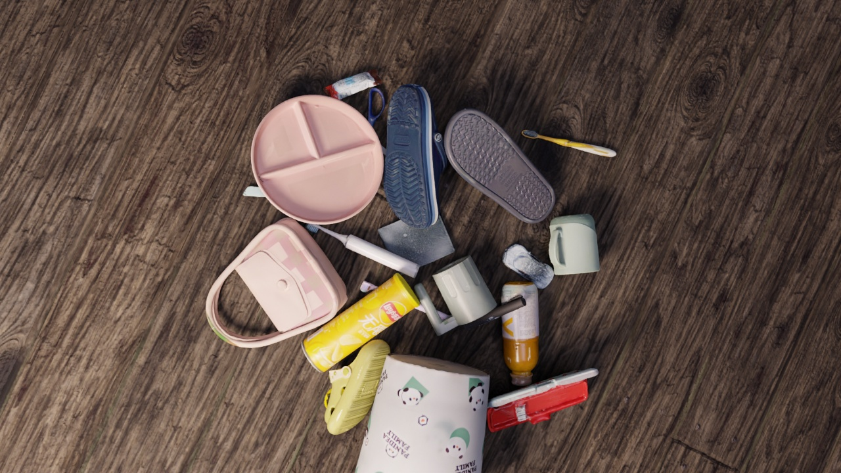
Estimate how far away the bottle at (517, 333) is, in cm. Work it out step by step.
Opposite edges: (520, 281), (519, 386)
True size across the line of sight ≈ 19.5 cm
Apparent size = sqrt((520 - 519)^2 + (386 - 281)^2) = 105 px
Focal length ≈ 600 px
Depth = focal length * true size / apparent size = 600 * 19.5 / 105 = 111.4 cm
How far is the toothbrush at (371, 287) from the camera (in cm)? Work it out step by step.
Opposite edges: (360, 285), (448, 315)
True size across the line of sight ≈ 17.2 cm
Apparent size = sqrt((448 - 360)^2 + (315 - 285)^2) = 93 px
Depth = focal length * true size / apparent size = 600 * 17.2 / 93 = 111.0 cm
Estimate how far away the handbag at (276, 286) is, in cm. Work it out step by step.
Opposite edges: (216, 335), (325, 253)
True size across the line of sight ≈ 24.0 cm
Apparent size = sqrt((325 - 216)^2 + (335 - 253)^2) = 136 px
Depth = focal length * true size / apparent size = 600 * 24.0 / 136 = 105.9 cm
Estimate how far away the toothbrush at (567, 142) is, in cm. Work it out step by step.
Opposite edges: (521, 131), (616, 155)
True size across the line of sight ≈ 18.6 cm
Apparent size = sqrt((616 - 521)^2 + (155 - 131)^2) = 98 px
Depth = focal length * true size / apparent size = 600 * 18.6 / 98 = 113.9 cm
